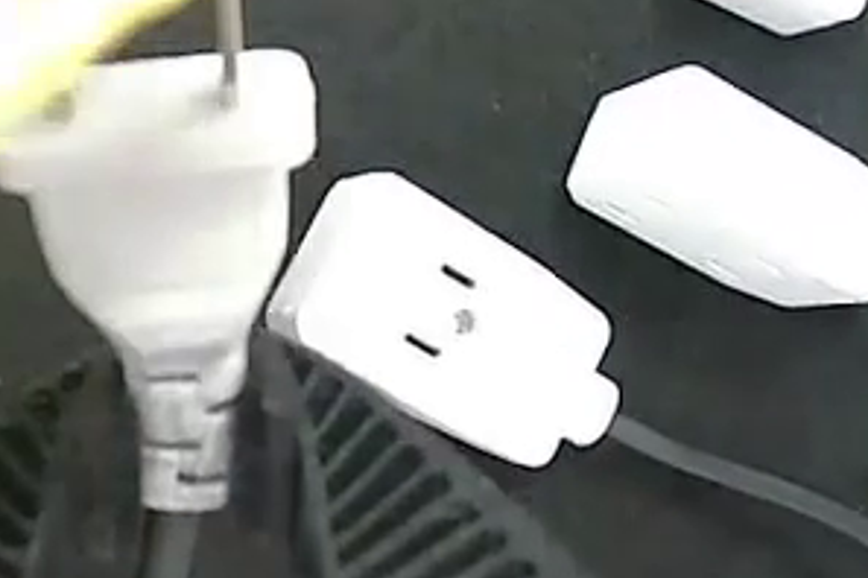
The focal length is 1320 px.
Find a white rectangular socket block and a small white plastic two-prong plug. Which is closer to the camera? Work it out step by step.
White rectangular socket block: pixel (451, 313), depth ≈ 20.5 cm
Small white plastic two-prong plug: pixel (156, 188), depth ≈ 10.4 cm
Compare the depths: 10.4 < 20.5
Closer to the camera: small white plastic two-prong plug
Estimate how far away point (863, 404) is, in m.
0.242
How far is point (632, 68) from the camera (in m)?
0.234
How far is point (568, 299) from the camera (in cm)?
21.1
